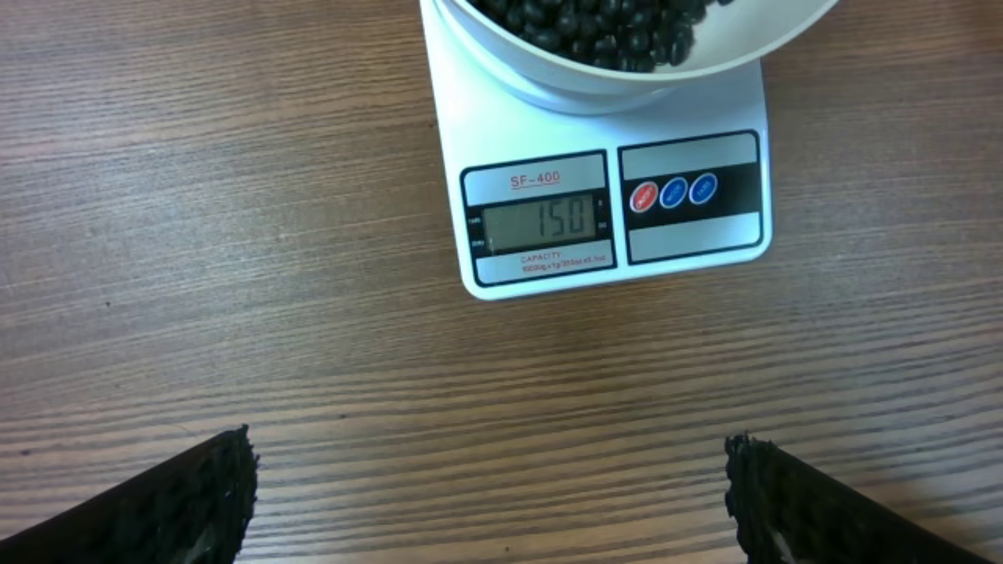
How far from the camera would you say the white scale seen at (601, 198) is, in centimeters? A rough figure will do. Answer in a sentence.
Relative to the camera, the white scale seen at (601, 198) sits at a depth of 24 cm.
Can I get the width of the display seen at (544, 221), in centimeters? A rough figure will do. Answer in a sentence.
The physical width of the display seen at (544, 221) comes out to 2 cm.
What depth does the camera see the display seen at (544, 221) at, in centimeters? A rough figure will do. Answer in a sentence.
The distance between the lens and the display seen at (544, 221) is 24 cm.
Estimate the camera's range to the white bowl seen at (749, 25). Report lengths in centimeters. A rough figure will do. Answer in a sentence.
From the viewpoint of this photo, the white bowl seen at (749, 25) is 19 cm away.
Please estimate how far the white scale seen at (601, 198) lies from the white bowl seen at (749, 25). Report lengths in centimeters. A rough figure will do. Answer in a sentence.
Measured in 3D, the distance from the white scale seen at (601, 198) to the white bowl seen at (749, 25) is 9 cm.
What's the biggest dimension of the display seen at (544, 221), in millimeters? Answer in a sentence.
The estimate for the length of the display seen at (544, 221) is 51 mm.
